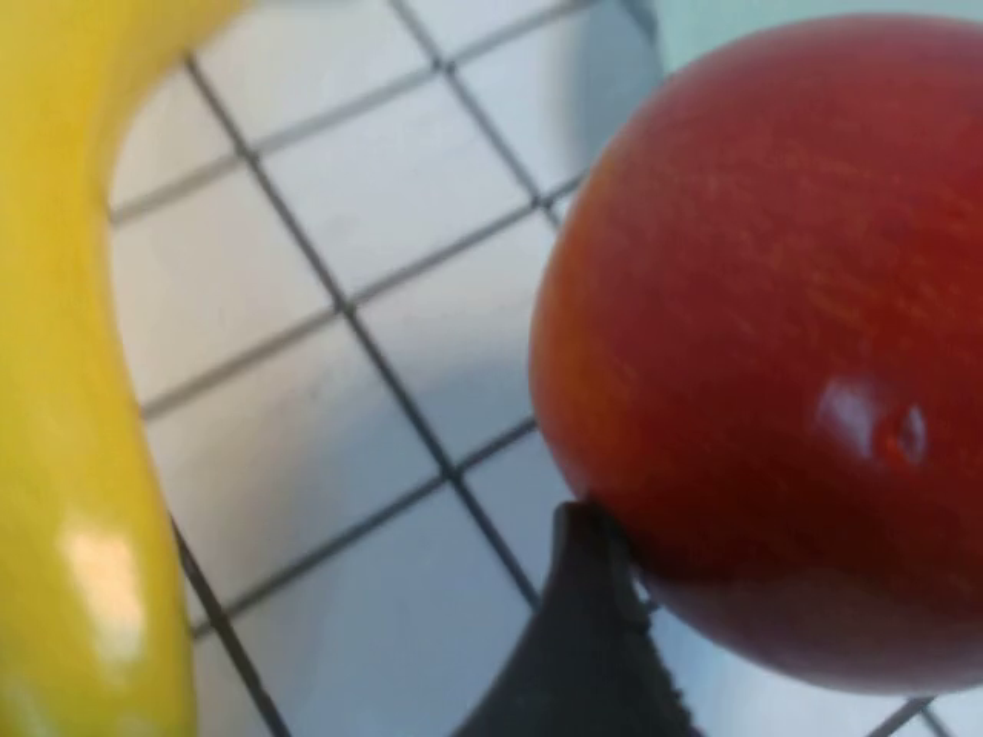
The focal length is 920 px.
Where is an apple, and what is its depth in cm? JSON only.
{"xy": [768, 355], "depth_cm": 8.7}
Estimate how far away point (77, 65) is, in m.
0.157
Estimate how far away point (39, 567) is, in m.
0.126
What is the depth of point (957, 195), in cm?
8.3
